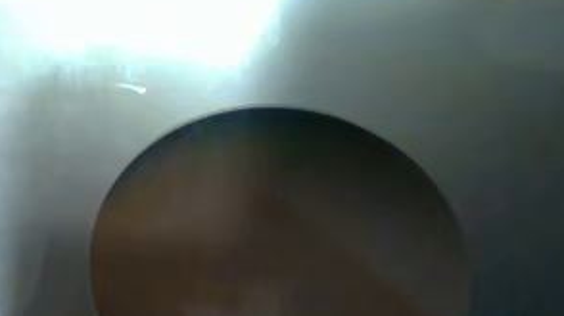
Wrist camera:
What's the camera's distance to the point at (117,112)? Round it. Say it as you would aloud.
Seven centimetres.
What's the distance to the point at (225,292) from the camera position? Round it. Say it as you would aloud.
Eight centimetres.
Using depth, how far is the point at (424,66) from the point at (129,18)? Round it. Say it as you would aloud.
Three centimetres.
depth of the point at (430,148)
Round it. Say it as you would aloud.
Seven centimetres.
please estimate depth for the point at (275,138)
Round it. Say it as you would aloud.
Eight centimetres.
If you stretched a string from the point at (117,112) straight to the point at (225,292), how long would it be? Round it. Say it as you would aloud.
Three centimetres.
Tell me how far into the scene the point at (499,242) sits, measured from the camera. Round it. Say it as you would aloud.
Eight centimetres.
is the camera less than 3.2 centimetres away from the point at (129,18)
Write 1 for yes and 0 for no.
0
